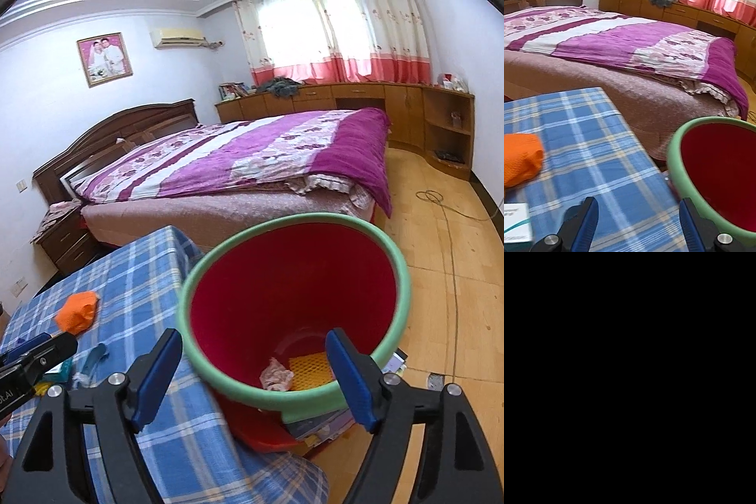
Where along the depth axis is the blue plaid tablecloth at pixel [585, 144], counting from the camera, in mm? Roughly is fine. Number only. 300
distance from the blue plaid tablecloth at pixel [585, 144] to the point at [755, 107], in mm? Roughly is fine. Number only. 2083
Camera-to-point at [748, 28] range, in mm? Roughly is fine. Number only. 2144
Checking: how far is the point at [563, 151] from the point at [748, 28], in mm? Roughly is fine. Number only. 2914
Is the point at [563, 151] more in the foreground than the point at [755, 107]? Yes
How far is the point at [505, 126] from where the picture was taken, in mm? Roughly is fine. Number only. 311
